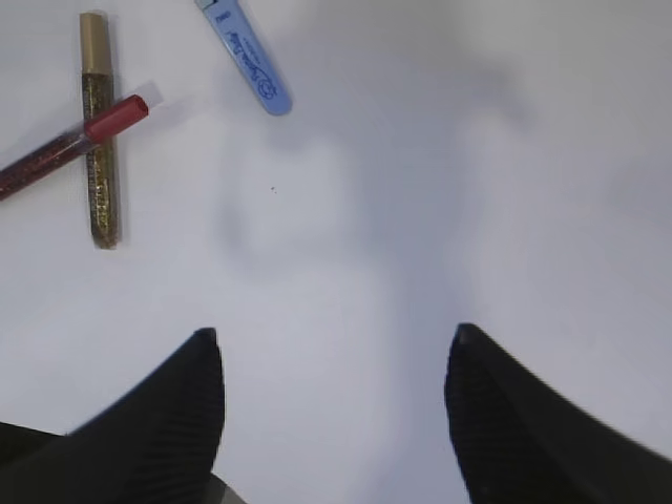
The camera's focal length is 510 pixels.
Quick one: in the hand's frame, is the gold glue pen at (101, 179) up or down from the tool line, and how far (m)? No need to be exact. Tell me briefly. Go 0.02m down.
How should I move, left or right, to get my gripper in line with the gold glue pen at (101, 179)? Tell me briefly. Left, as far as I can tell.
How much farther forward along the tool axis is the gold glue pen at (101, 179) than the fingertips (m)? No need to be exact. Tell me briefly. Roughly 0.18m.
